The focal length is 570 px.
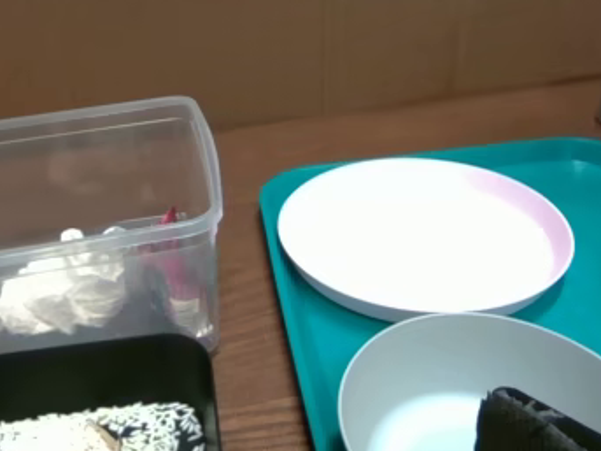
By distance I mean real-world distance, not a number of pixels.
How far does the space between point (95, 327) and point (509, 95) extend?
0.528 meters

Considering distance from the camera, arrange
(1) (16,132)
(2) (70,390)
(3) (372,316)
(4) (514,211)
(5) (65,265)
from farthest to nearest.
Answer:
(4) (514,211) → (1) (16,132) → (3) (372,316) → (2) (70,390) → (5) (65,265)

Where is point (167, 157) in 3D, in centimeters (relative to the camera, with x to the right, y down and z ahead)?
(-10.1, -5.2, 42.2)

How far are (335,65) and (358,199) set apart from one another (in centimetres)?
20.9

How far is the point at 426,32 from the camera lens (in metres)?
0.605

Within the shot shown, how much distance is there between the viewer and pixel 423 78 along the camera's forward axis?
0.633 metres

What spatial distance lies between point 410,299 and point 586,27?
447 mm

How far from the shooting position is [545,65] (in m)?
0.661

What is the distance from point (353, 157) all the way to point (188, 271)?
290 millimetres

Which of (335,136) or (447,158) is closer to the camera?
(447,158)

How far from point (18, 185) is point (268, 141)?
253mm

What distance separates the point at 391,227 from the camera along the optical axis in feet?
1.401

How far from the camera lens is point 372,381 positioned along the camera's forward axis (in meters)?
0.273

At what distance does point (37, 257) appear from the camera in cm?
25.2

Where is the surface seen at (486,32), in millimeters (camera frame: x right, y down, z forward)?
(190, -201, 621)

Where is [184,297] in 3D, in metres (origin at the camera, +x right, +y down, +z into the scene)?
(-0.060, 0.037, 0.291)

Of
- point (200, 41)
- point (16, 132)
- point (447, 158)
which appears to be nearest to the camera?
point (16, 132)

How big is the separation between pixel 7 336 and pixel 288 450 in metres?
0.152

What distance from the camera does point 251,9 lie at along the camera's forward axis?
549 millimetres

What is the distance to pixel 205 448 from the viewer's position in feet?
0.895

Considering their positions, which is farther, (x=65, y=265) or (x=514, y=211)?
(x=514, y=211)

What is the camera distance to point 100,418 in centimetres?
28.2

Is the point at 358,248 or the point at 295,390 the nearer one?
the point at 295,390
